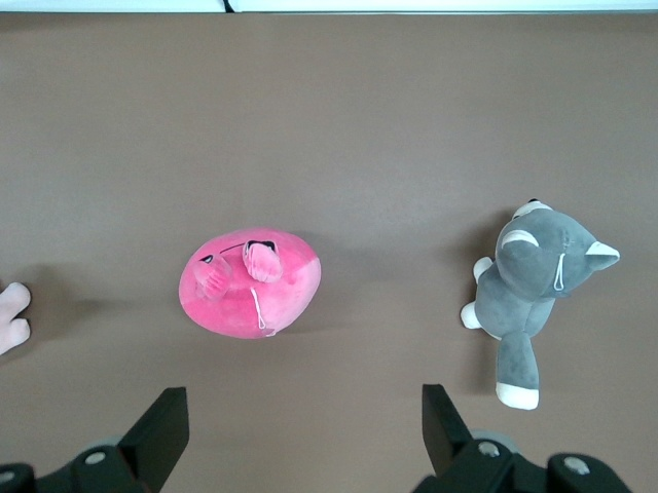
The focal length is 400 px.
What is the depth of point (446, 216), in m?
0.61
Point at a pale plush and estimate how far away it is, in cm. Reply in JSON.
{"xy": [12, 316], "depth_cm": 58.6}
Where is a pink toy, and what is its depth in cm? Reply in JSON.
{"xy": [251, 281], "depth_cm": 46.0}
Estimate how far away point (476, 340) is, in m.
0.62
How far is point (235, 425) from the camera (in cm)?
62.1
